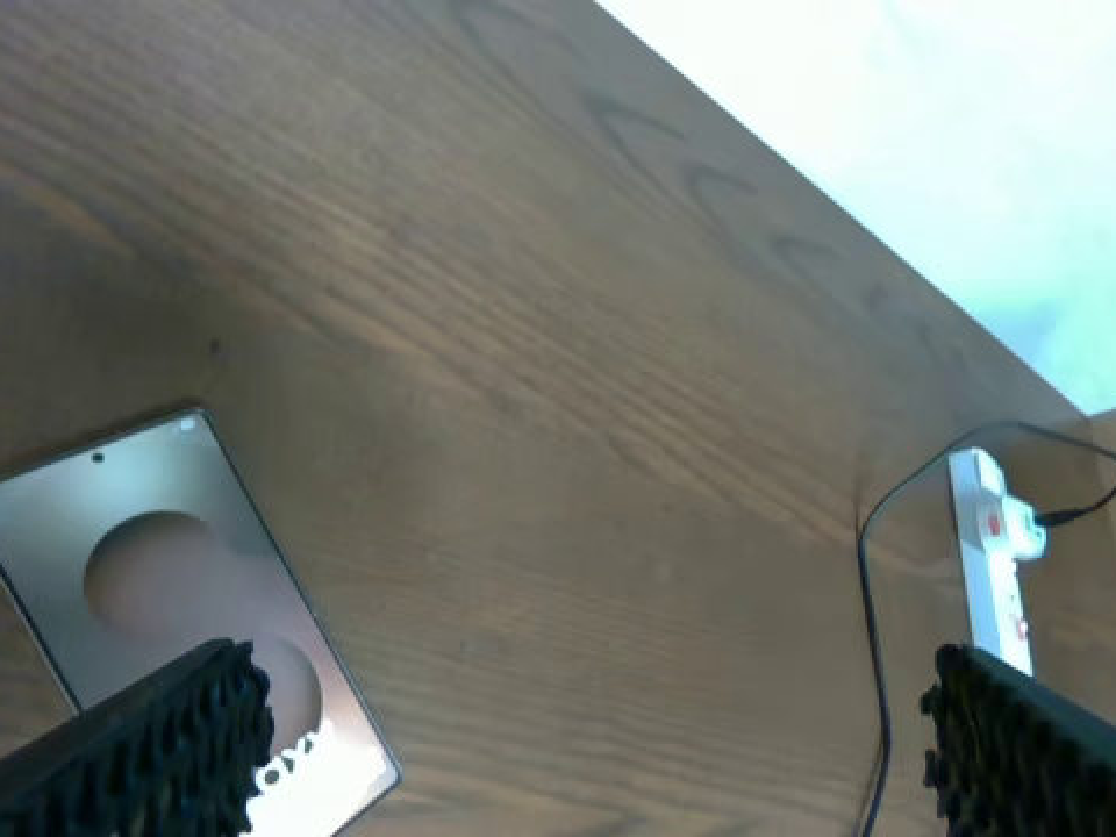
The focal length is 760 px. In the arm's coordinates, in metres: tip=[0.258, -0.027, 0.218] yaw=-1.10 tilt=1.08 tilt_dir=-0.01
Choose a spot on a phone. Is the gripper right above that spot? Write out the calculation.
Phone: pixel (147, 570)
Going straight down, the gripper lands at: (163, 738)
Offset right in the image: about -0.020 m
Offset up in the image: about 0.052 m
Image right, in the arm's axes = (cos(yaw), sin(yaw)) = (cos(-1.10), sin(-1.10)) = (0.454, -0.891)
Image up, in the arm's axes = (-sin(yaw), cos(yaw)) = (0.891, 0.454)
Move = offset right * image right + offset up * image up = -0.020 * (0.454, -0.891) + 0.052 * (0.891, 0.454) = (0.037, 0.041) m
New position = tip + move = (0.258, -0.027) + (0.037, 0.041) = (0.295, 0.014) m
Distance to move = sqrt(0.037^2 + 0.041^2) = 0.055 m
Lined up (within 0.02 m)? 0.055 >= 0.02, so no
